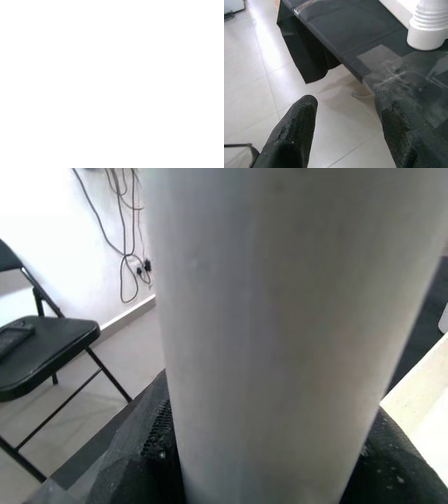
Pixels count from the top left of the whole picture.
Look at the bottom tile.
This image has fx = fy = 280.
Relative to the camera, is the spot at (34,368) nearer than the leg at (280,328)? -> no
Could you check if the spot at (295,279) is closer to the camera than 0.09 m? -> yes
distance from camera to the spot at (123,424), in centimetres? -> 6.5 cm
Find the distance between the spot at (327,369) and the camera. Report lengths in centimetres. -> 5.1 cm
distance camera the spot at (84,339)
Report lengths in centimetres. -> 90.2 cm
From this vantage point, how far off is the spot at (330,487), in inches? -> 2.4 in
